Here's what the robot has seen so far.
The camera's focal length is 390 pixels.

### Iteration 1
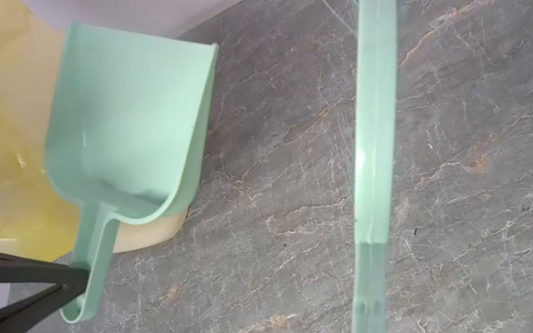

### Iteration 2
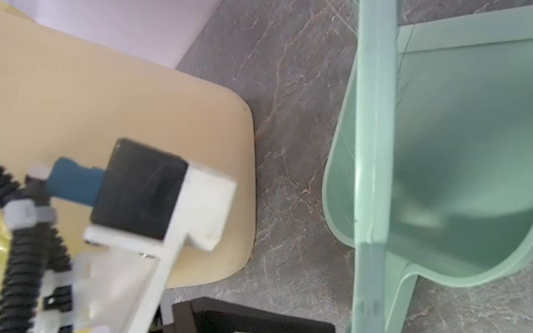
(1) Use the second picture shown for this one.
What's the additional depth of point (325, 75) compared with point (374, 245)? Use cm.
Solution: 21.9 cm.
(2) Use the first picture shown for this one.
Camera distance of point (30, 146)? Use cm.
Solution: 39.3 cm.
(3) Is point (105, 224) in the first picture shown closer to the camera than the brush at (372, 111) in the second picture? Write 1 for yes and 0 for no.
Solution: 0
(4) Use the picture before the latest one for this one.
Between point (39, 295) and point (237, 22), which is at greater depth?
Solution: Point (237, 22).
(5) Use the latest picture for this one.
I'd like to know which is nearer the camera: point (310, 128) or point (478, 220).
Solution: Point (478, 220).
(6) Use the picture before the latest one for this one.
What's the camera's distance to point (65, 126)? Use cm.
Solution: 37.1 cm.
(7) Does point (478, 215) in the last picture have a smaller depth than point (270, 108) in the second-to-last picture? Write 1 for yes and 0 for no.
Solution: 1
